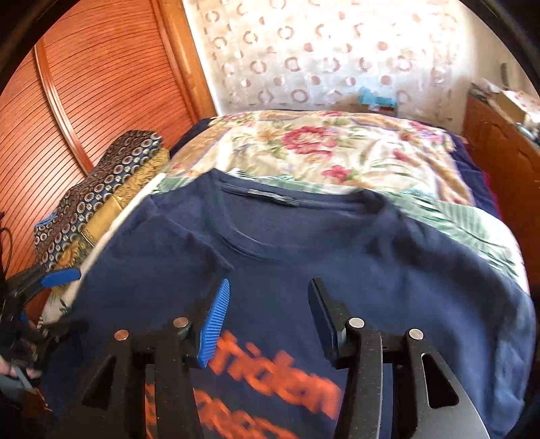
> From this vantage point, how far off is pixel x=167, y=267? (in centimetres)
22.2 centimetres
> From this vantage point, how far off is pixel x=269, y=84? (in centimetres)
147.9 centimetres
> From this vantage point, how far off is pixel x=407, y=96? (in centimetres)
111.1 centimetres
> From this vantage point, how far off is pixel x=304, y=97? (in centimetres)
147.9 centimetres
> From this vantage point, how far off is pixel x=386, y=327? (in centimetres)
13.5 centimetres
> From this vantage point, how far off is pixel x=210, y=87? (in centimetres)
162.9 centimetres
